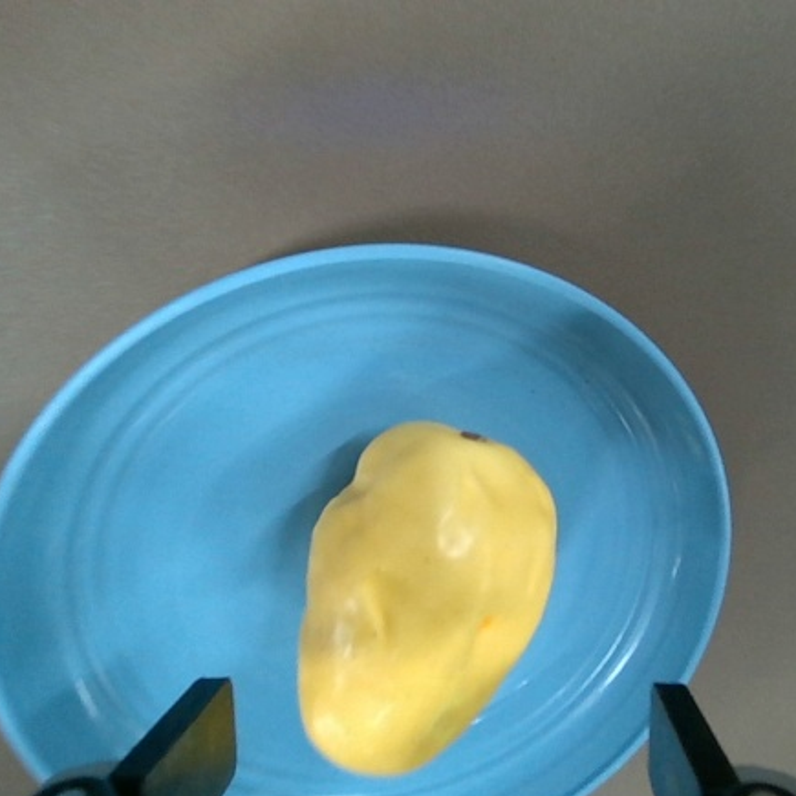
How far is the potato at (427, 590) from where the picture was taken? (Unit: millimeters)
Answer:
156
Quick one: is the potato at (427, 590) under 30 millimeters wide?
Answer:
nope
Could you tell me how long the potato at (427, 590) is in the real world? (Unit: millimeters)
Answer:
86
